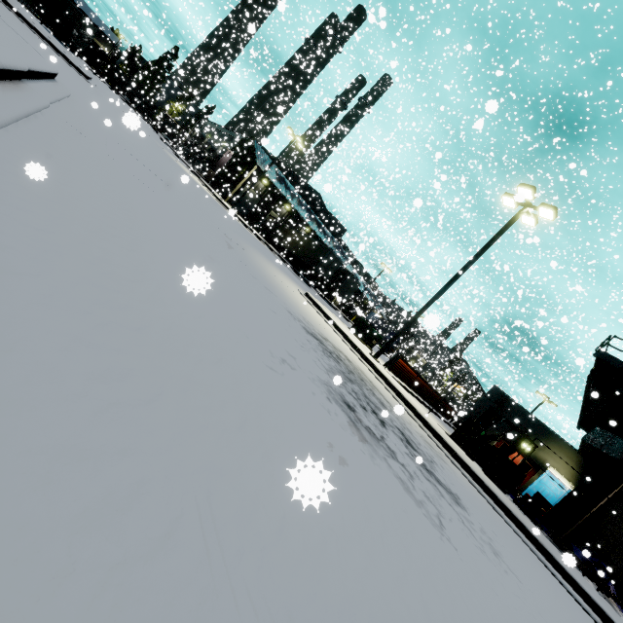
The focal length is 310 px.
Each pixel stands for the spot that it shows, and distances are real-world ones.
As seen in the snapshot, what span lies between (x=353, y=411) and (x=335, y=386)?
49 centimetres

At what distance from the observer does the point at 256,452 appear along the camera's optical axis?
189 cm

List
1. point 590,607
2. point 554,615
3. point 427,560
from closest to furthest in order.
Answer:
point 427,560, point 554,615, point 590,607

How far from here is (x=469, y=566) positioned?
10.4 feet

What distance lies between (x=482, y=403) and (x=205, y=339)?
29.1m

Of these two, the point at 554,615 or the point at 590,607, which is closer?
the point at 554,615

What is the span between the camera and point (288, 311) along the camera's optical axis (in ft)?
25.1

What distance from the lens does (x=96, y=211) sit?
3.04 meters

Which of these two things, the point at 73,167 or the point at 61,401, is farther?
the point at 73,167

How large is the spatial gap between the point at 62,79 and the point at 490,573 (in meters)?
15.9

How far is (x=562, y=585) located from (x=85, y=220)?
34.6 feet

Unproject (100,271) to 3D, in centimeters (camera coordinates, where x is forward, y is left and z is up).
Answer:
(217, 147, 28)

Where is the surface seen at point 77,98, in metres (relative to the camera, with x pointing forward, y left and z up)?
(8.95, 6.72, 6.11)

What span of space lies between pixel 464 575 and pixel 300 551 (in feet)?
7.67

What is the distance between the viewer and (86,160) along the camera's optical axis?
425cm

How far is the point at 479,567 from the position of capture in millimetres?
3391

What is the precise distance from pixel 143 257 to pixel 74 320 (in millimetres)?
1570

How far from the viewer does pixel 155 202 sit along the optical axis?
5.58m

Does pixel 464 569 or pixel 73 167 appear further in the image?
pixel 73 167

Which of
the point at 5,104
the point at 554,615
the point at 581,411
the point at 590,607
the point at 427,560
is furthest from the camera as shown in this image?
the point at 581,411

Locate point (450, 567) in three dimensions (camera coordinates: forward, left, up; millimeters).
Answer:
(2766, -1232, -2269)

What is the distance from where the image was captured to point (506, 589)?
3471 millimetres

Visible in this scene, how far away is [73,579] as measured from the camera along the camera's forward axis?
0.81 meters
